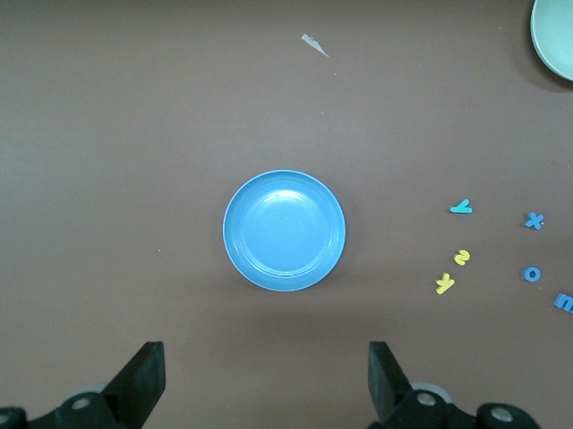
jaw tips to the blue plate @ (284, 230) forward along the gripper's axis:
16.3 in
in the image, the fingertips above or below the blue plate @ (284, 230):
below
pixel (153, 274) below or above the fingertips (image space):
above
